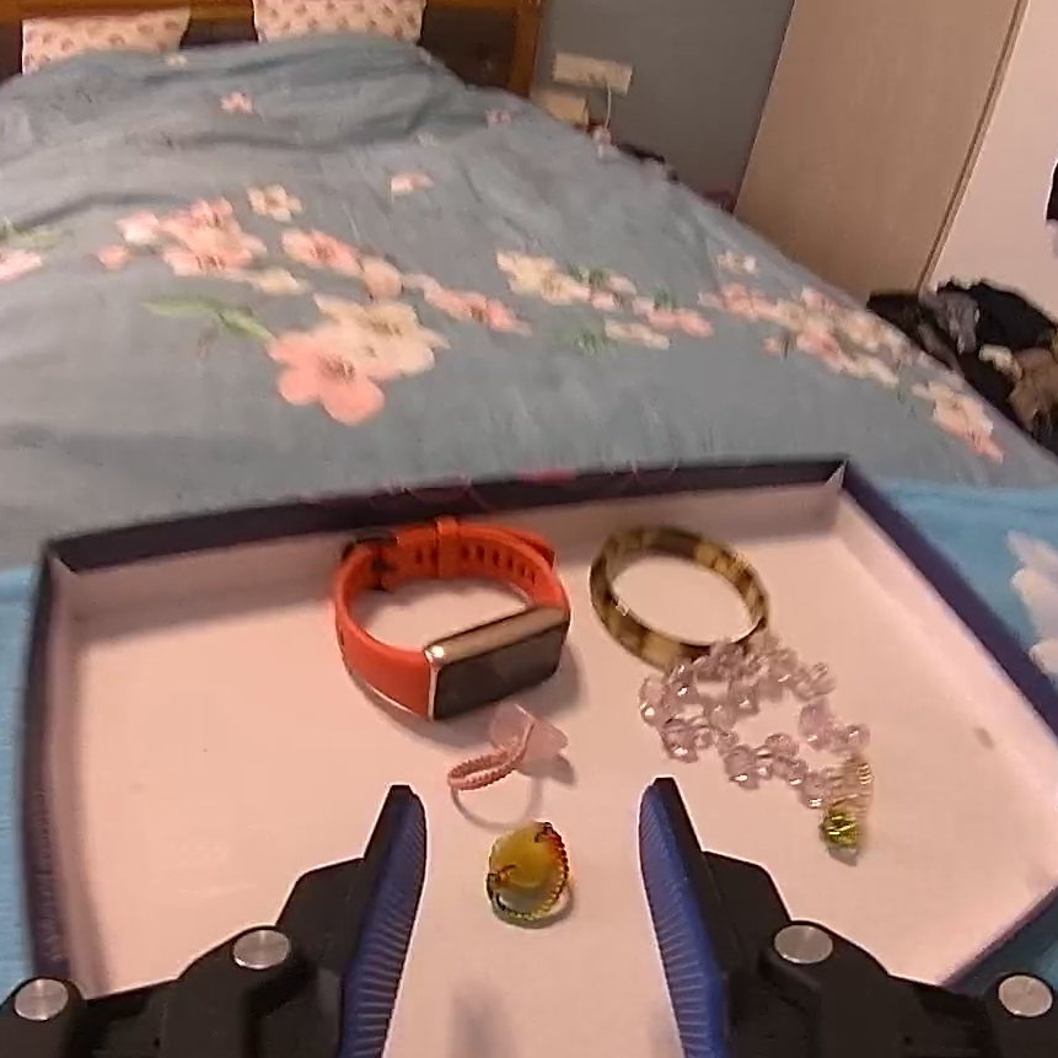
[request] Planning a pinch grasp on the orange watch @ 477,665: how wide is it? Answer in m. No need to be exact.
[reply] 0.06 meters
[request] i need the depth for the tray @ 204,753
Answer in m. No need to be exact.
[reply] 0.18 meters
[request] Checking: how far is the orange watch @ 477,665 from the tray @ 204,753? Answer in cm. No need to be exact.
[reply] 7 centimeters
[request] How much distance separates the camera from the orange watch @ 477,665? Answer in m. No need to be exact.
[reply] 0.19 meters
